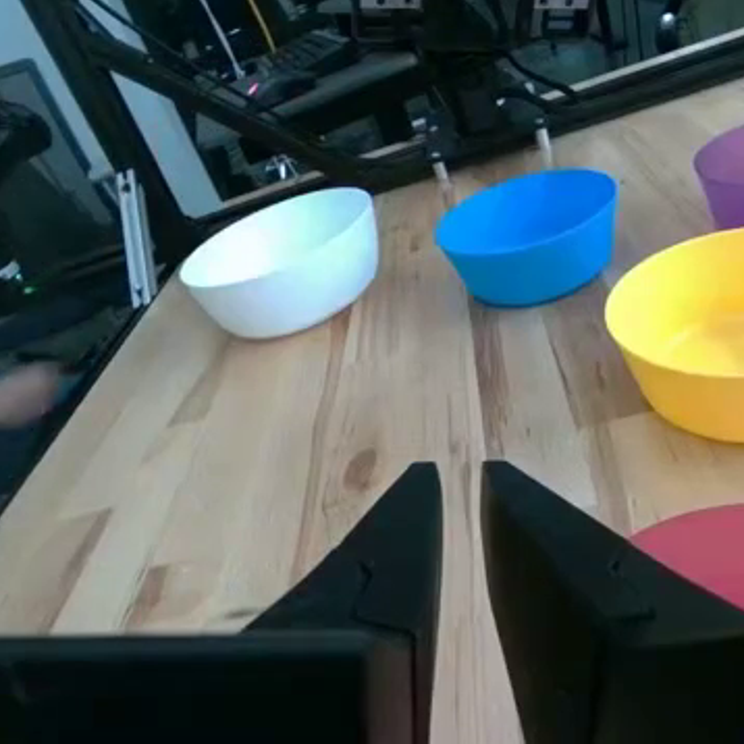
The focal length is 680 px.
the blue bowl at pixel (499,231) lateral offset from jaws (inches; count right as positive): +2.1
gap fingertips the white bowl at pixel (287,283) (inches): 15.3
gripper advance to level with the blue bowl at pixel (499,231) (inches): 15.4
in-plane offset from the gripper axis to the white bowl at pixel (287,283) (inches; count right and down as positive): -3.8, +2.1
